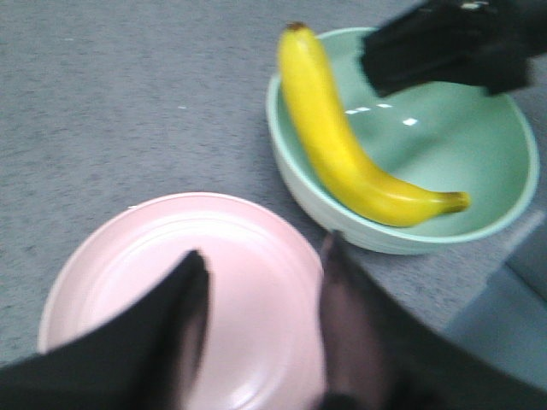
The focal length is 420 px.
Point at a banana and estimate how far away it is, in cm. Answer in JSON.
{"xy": [377, 196], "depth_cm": 32.6}
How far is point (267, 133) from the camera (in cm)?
40.8
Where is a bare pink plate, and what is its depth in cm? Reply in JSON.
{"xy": [262, 356], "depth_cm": 29.7}
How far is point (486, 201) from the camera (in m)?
0.321
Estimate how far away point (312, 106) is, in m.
0.306
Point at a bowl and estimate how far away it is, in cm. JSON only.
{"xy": [441, 136], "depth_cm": 37.9}
